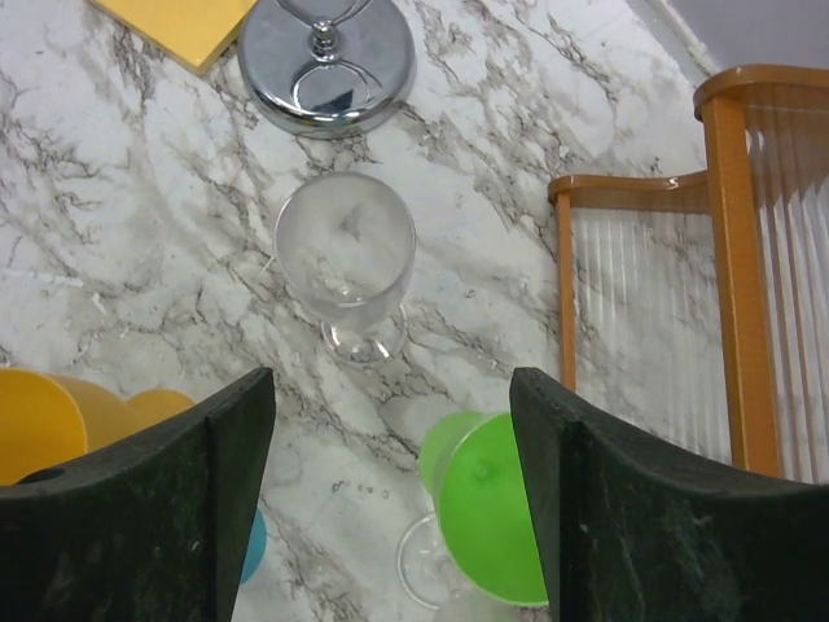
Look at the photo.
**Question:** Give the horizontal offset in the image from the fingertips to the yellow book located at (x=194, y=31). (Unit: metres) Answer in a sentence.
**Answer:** The arm's lateral step to align the jaws with the yellow book located at (x=194, y=31) is 0.171 m left.

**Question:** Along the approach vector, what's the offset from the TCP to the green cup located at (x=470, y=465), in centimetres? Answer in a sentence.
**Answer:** In the gripper's forward direction, the gap from the tips to the green cup located at (x=470, y=465) measures 1.4 cm.

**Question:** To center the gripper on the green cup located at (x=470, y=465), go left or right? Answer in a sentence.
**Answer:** The green cup located at (x=470, y=465) lies to the gripper's right.

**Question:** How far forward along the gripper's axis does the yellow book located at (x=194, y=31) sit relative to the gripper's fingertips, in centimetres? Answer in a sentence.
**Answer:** The approach-axis offset between the TCP and the yellow book located at (x=194, y=31) is 36.8 cm.

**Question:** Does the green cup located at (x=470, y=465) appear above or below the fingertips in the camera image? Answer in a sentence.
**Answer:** The green cup located at (x=470, y=465) appears below the fingertips in the camera image.

